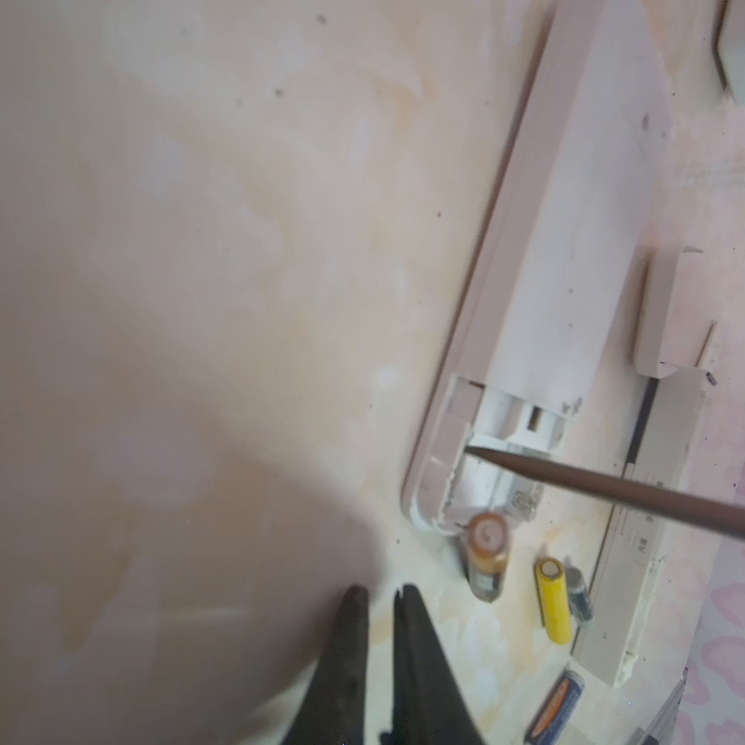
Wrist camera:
Were the photo reflected across its vertical midline, where would the yellow battery at 554,600 end up, right or left?
left
To drag the purplish-blue battery at 554,706 away from the centre of the photo, which way should it be pulled, left or right?
right
If the camera moved only as far as the yellow battery at 554,600 is away, would it still fall short of the remote control at 541,291?
no
In an image editor, if I drag the gripper horizontally until it overlaps the yellow battery at 554,600, which direction, right or left, do I drag?
right
If the camera pans steadily, which direction, left or right, keeps the purplish-blue battery at 554,706 in view the longest?
right
